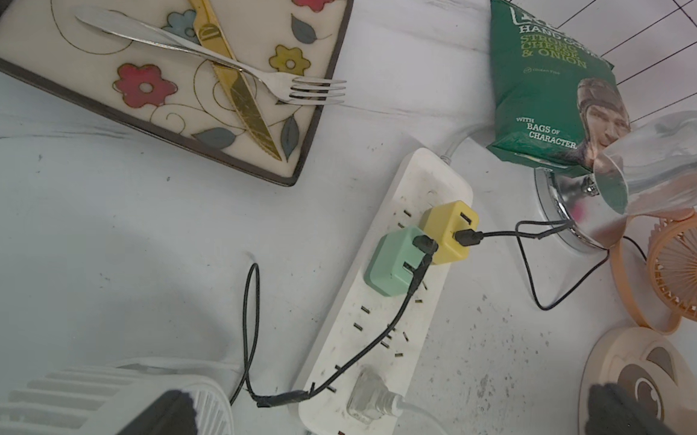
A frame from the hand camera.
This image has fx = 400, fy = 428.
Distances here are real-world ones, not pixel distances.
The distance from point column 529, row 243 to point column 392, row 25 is 27.0 centimetres.
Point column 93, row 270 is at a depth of 26.2 centimetres.
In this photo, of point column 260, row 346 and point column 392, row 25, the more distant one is point column 392, row 25.
